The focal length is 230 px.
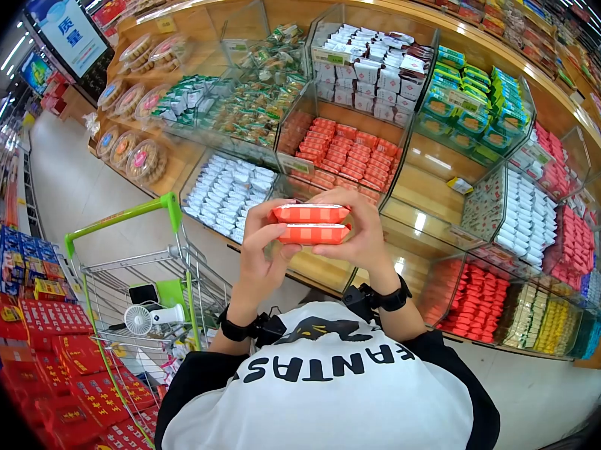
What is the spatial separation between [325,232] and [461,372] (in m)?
0.256

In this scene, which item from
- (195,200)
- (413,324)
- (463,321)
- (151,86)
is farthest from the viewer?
(151,86)

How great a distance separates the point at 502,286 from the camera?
21.14 inches

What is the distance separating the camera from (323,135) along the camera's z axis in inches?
26.04

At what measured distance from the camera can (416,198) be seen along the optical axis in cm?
65.4

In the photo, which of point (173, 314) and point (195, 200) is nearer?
point (173, 314)

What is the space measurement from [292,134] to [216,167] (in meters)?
0.296

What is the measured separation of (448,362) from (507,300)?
601mm

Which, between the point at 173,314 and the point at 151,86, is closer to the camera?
the point at 173,314

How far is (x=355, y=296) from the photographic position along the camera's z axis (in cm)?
31.4

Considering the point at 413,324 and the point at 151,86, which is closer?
the point at 413,324

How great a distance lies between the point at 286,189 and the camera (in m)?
0.707

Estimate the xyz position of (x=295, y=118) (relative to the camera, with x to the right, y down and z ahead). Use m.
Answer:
(-0.016, -0.293, 0.588)

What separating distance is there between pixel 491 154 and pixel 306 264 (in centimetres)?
71.4

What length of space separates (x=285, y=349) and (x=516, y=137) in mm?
668

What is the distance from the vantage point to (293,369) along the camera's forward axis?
0.719 feet

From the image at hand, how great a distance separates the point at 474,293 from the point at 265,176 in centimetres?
74.7

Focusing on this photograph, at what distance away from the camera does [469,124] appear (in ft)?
1.371

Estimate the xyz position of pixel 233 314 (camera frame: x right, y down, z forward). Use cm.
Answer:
(-9.2, 12.3, 29.0)

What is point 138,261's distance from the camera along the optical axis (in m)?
0.537

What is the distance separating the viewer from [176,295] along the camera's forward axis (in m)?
0.661

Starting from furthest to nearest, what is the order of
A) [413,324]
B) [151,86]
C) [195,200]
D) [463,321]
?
[151,86], [195,200], [463,321], [413,324]

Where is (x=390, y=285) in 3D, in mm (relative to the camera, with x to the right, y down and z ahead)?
(123, 84, 292)
